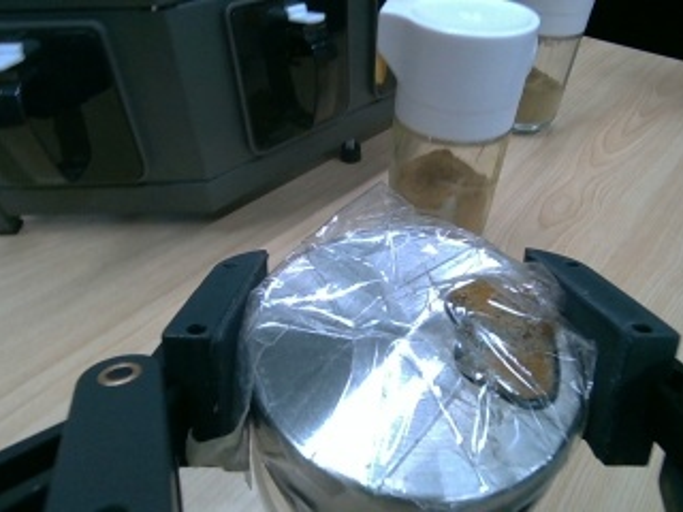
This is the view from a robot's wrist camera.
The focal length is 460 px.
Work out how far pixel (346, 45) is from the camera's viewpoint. around 29.2 cm
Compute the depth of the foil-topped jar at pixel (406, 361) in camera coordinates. around 7.6 cm
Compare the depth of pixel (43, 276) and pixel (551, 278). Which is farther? pixel (43, 276)
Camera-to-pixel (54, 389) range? around 21.3 cm
